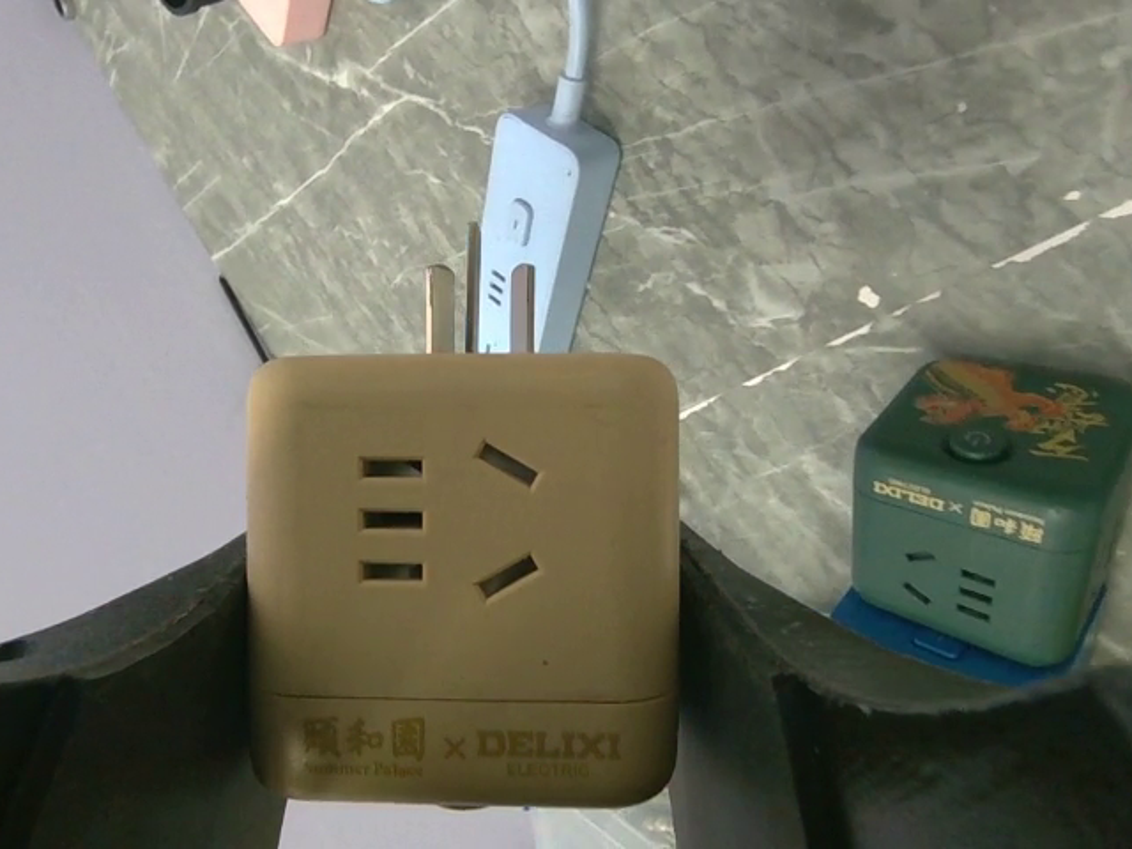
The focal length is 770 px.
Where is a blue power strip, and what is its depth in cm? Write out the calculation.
Position in the image: (552, 213)
Edges: (490, 168), (613, 188)
Size in pixels = √((613 - 490)² + (188 - 168)²) = 125 px
Real size ≈ 4.9 cm
Distance = focal length · real size / size in pixels = 770 · 4.9 / 125 = 30.2 cm
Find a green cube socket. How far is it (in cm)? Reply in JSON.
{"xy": [994, 513], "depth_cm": 18.2}
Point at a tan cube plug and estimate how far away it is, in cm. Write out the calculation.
Position in the image: (462, 566)
Edges: (248, 537), (678, 537)
Size in pixels = 678 - 248 = 430 px
Real size ≈ 5.4 cm
Distance = focal length · real size / size in pixels = 770 · 5.4 / 430 = 9.7 cm
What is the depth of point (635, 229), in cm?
30.0
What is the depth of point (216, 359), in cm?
59.4
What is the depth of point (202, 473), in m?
0.56
